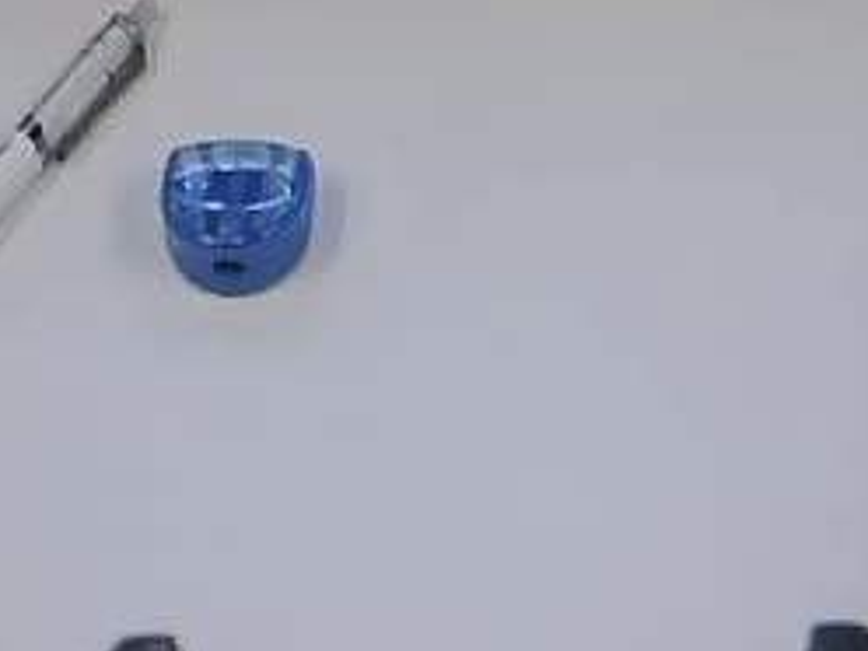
- Would you say the blue sharpener is wider than 5 centimetres? True or false?
- false
